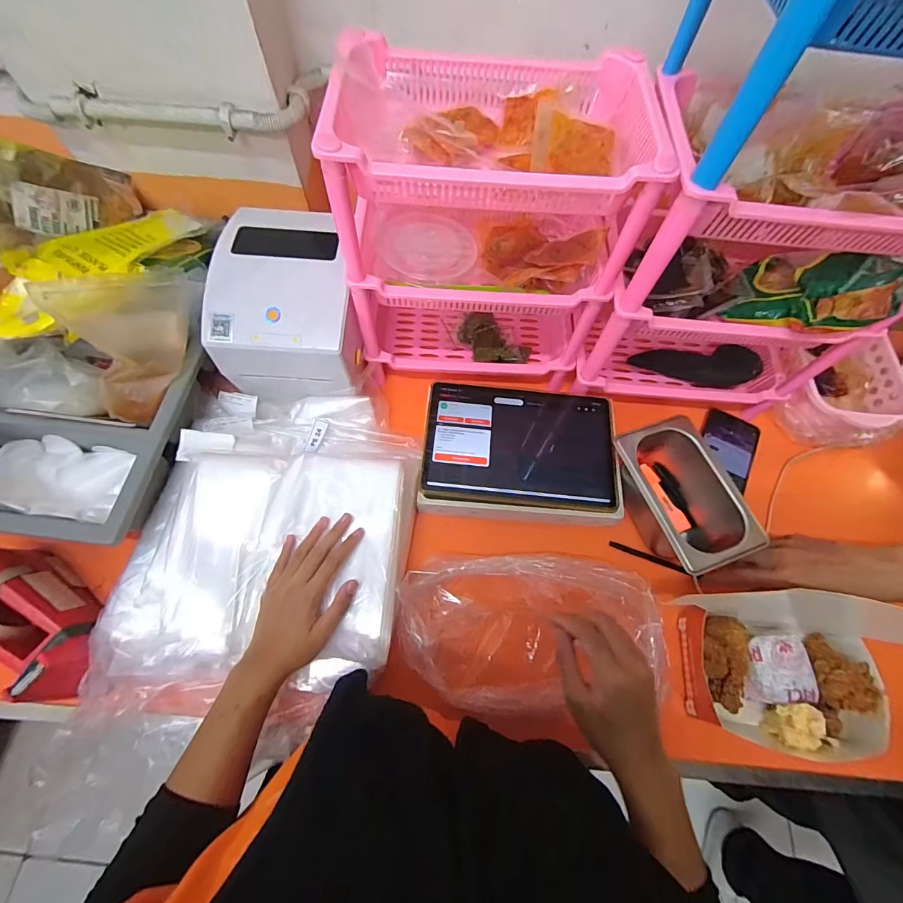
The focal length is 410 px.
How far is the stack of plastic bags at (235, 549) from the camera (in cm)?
47.8
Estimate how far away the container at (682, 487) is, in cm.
52.0
